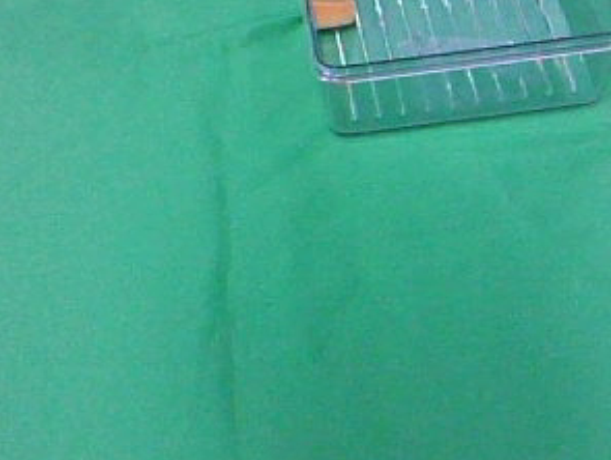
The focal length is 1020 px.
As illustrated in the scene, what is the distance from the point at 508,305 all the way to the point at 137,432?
0.477 ft

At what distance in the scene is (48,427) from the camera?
0.382 m

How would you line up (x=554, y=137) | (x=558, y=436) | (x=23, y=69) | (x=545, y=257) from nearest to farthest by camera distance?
(x=558, y=436) → (x=545, y=257) → (x=554, y=137) → (x=23, y=69)

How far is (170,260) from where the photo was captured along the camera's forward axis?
1.364 ft

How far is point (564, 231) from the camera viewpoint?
41.4 cm

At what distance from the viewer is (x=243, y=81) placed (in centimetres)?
46.4

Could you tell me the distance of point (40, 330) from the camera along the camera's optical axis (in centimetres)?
40.3

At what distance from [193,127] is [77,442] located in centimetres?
14.4

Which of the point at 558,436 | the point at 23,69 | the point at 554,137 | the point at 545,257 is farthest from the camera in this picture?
the point at 23,69

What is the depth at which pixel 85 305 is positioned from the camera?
407mm

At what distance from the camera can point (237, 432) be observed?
37.8 cm

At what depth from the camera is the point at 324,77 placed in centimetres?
40.9

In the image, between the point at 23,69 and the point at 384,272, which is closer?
the point at 384,272

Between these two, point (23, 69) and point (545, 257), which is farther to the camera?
point (23, 69)

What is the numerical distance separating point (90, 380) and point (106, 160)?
0.101 meters

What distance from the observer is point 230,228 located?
422 millimetres

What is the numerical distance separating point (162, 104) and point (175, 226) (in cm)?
6.6

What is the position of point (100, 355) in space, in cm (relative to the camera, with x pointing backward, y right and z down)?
(-39.6, -7.7, 4.7)

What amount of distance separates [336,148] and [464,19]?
0.096 meters

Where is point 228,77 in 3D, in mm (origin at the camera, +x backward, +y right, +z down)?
(-466, -35, -70)

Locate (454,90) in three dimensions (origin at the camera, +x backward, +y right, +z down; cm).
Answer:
(-45.3, 6.7, -6.2)
